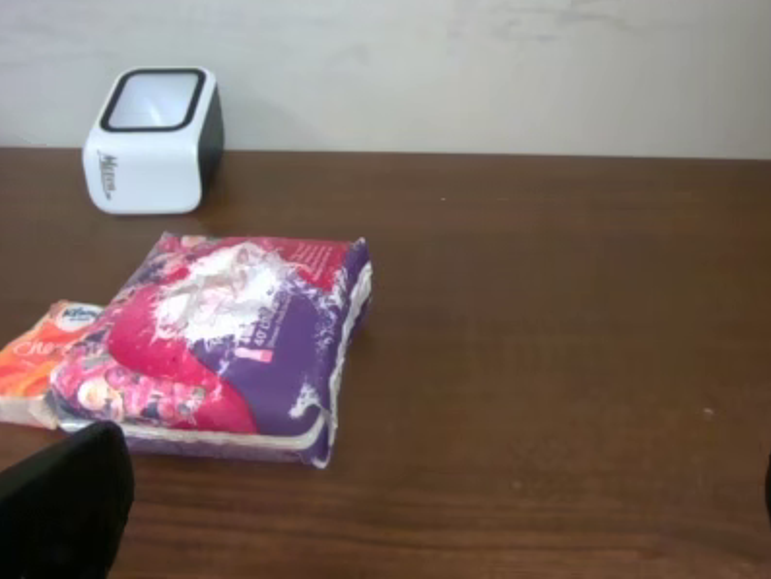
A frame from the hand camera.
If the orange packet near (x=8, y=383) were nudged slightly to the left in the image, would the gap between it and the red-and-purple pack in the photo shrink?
No

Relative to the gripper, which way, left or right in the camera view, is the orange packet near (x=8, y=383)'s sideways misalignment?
Left

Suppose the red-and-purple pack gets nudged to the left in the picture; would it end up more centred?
No

